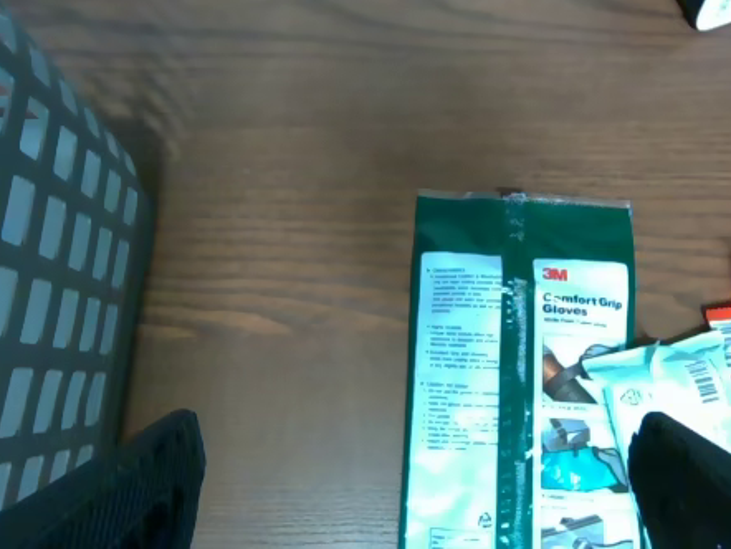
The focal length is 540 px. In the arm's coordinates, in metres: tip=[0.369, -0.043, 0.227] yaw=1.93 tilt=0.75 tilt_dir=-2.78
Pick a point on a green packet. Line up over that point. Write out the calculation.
Green packet: pixel (525, 276)
Spot straight below the gripper: (410, 420)
Gap right in the picture ≈ 0.071 m
Gap up in the picture ≈ 0.086 m
Picture right, in the arm's axes = (cos(yaw), sin(yaw)) = (cos(1.93), sin(1.93)) = (-0.352, 0.936)
Picture up, in the arm's axes = (-sin(yaw), cos(yaw)) = (-0.936, -0.352)
Move = gap right × picture right + gap up × picture up = 0.071 × (-0.352, 0.936) + 0.086 × (-0.936, -0.352) = (-0.105, 0.036) m
Target = tip + move = (0.369, -0.043) + (-0.105, 0.036) = (0.264, -0.007) m
Length of the move = √((-0.105)² + 0.036²) = 0.111 m
Lined up already (within 0.02 m)? 0.111 ≥ 0.02, so no
